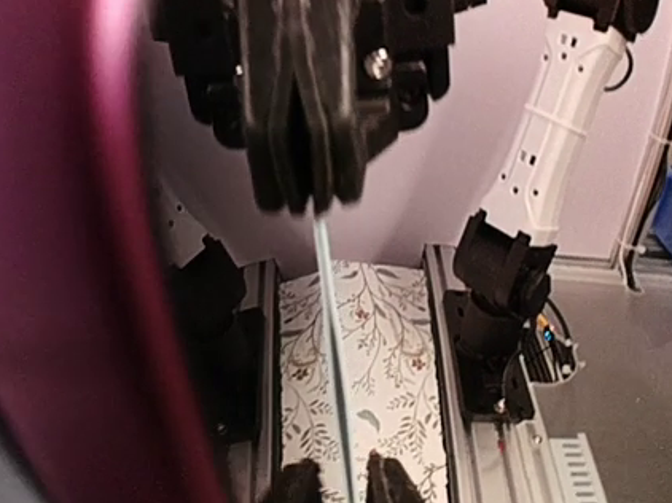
- distance camera to the point at (467,241) (centimeters): 48
- measured depth of the point at (669,454) (centimeters): 42
- the point at (392,296) depth (centimeters): 62
- point-to-point distance the point at (511,137)–the point at (390,209) (centimeters): 19
- far object the point at (456,424) vs the point at (511,137): point at (511,137)
